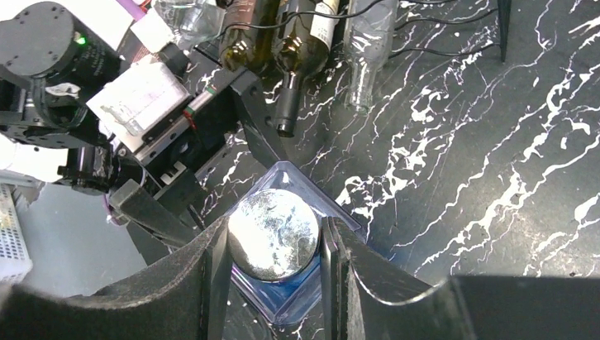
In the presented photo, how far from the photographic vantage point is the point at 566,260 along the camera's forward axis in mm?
321

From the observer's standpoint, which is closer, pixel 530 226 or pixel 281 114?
pixel 530 226

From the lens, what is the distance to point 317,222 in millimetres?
130

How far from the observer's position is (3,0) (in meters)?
0.612

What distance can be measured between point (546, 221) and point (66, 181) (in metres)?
0.587

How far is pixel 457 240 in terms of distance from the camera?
1.210 ft

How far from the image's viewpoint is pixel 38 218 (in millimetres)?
791

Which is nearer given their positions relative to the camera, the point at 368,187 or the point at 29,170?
the point at 368,187

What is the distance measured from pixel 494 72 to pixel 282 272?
1.212 ft

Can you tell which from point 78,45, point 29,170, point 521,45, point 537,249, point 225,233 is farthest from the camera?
point 29,170

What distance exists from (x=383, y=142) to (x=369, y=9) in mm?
151

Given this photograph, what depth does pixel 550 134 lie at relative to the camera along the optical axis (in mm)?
350

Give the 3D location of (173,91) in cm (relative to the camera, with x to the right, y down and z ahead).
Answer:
(-7.6, -4.7, 21.5)

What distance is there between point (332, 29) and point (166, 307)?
0.441 meters

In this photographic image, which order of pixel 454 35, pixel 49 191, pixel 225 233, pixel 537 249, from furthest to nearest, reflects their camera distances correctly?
1. pixel 49 191
2. pixel 454 35
3. pixel 537 249
4. pixel 225 233

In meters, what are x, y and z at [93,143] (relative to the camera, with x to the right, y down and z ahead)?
(-0.194, -0.025, 0.335)

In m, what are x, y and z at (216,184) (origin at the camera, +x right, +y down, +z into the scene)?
(-0.128, 0.023, 0.547)

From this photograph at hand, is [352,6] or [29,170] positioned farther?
[29,170]

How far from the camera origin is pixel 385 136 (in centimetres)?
43.2

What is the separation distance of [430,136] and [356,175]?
0.317 feet

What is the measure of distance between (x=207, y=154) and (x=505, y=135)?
29.9cm

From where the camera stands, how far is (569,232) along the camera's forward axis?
12.80 inches

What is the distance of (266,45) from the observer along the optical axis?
0.494 metres
